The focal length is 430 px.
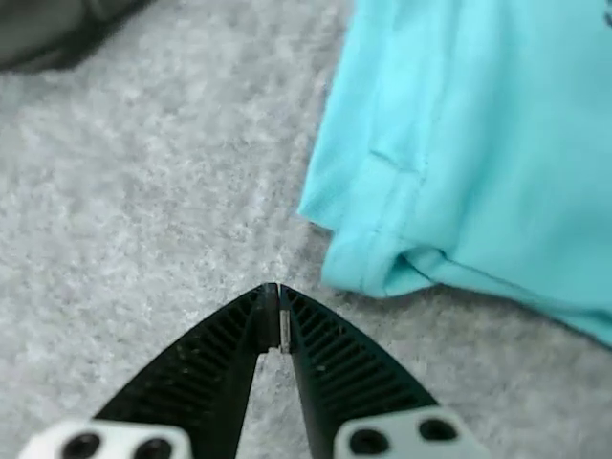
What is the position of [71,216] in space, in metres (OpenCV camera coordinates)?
(-0.073, -0.003, 0.143)

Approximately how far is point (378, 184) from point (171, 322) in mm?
83

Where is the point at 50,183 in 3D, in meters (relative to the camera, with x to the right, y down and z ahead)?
(-0.080, -0.014, 0.142)

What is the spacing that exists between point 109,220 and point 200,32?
66 mm

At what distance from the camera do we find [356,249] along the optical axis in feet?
0.384

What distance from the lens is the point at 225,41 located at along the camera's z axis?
12.9cm

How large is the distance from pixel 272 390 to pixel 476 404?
0.067m

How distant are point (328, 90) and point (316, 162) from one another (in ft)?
0.077

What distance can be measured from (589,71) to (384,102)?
56 millimetres

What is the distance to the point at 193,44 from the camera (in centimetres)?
13.0

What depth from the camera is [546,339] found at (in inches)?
5.34

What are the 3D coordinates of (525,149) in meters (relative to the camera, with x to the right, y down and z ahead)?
(0.062, -0.020, 0.118)

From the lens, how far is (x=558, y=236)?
11.9cm

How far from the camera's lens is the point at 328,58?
5.02 inches

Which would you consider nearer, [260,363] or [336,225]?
[336,225]

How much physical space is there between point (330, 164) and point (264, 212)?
0.028 meters

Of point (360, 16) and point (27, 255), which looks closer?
point (360, 16)

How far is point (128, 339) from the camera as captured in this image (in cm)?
14.9

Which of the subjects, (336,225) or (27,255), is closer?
(336,225)

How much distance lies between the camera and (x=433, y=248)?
4.52 inches

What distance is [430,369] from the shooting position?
140 millimetres
